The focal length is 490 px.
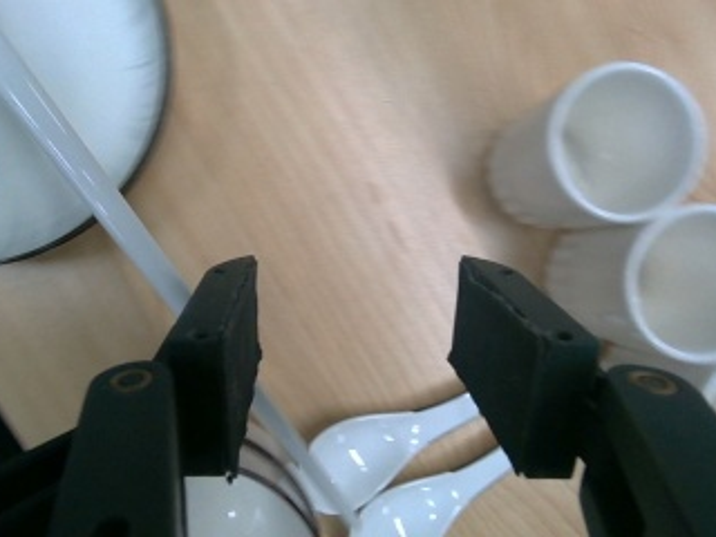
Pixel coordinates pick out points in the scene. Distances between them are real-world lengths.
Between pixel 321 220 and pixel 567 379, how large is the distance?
0.611ft

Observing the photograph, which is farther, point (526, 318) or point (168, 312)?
point (168, 312)

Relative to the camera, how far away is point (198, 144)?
0.785 ft

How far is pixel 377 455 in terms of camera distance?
0.246 meters

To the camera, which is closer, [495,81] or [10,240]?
[10,240]

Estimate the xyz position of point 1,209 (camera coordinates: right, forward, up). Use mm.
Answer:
(-168, 213, 28)

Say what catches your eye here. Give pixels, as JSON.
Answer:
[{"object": "long white chopstick", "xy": [68, 157]}]

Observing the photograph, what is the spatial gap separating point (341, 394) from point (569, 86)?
0.571 ft

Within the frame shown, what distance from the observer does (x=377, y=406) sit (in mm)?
257

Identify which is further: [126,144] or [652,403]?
[126,144]

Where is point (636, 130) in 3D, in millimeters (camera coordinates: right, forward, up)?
(120, 221, 60)

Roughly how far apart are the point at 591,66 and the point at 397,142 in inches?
4.40

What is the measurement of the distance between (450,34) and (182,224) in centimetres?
17.0

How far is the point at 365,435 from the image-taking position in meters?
0.245

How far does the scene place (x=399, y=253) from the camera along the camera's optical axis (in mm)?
255

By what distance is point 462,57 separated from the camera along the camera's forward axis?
0.257 metres

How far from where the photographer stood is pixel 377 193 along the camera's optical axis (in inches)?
9.95

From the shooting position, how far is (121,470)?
0.050 meters
